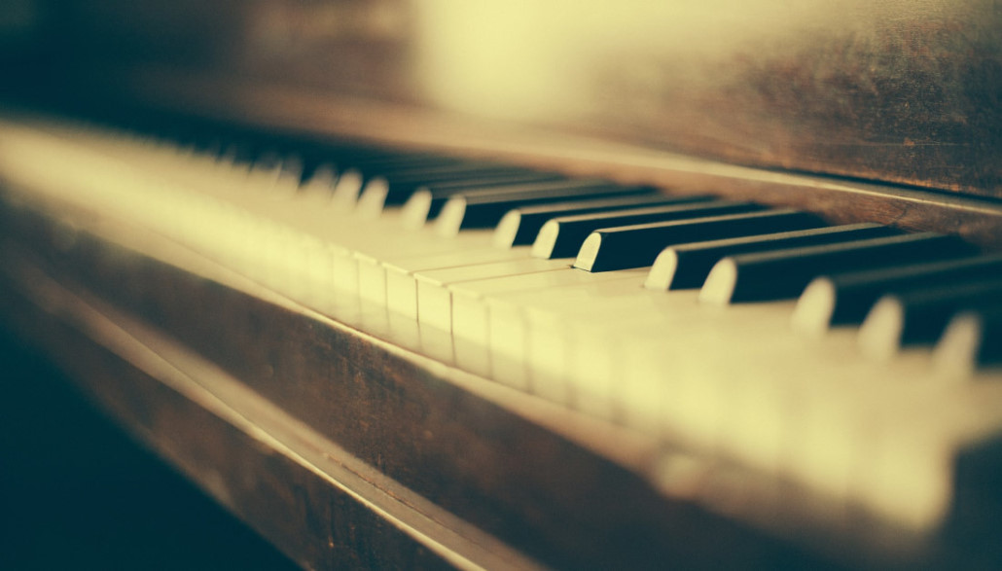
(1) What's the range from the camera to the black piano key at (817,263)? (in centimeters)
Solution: approximately 36.6 cm
